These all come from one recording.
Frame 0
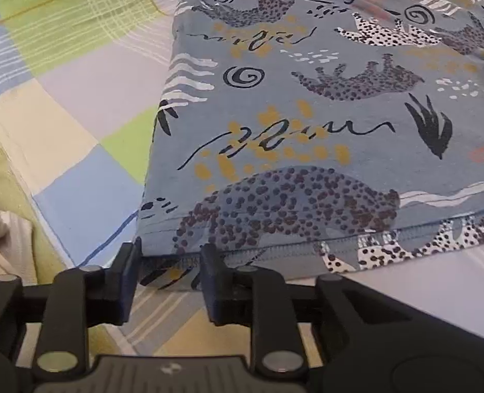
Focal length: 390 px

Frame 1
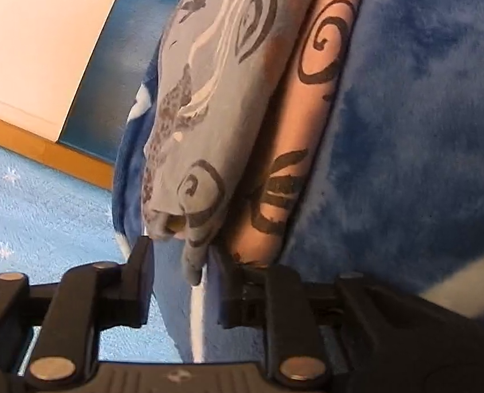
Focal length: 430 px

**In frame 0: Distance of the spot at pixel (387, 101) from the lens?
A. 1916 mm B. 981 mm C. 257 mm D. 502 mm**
C

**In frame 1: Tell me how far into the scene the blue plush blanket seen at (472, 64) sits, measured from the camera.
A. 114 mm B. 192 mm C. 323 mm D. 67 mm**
A

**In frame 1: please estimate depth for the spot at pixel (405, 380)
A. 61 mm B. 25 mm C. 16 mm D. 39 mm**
A

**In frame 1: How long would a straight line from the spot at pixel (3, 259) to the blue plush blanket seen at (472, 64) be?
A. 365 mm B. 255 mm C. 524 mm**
C

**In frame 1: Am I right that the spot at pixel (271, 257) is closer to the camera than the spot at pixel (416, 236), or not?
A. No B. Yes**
A

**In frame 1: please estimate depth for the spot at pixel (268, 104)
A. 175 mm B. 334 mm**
A

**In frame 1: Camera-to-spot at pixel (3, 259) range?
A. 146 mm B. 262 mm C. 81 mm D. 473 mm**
D

